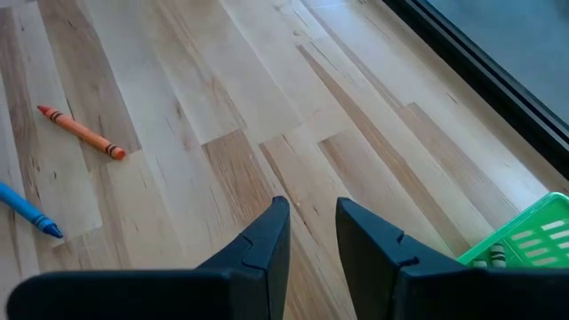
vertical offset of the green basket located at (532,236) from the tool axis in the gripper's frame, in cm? Go 7.1 centimeters down.
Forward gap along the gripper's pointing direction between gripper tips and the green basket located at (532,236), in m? 0.081 meters forward.
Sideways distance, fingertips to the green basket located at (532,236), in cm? About 16.7 centimeters to the right, I think.
